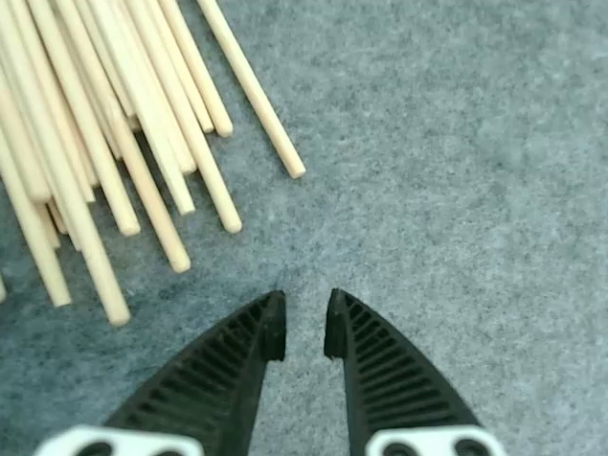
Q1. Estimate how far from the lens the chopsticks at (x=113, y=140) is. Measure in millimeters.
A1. 131 mm

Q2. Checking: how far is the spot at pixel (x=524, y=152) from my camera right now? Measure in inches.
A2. 6.1 in

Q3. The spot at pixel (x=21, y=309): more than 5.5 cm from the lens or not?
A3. Yes

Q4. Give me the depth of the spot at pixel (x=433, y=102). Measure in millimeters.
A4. 152 mm

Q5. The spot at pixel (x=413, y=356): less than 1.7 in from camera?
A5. No

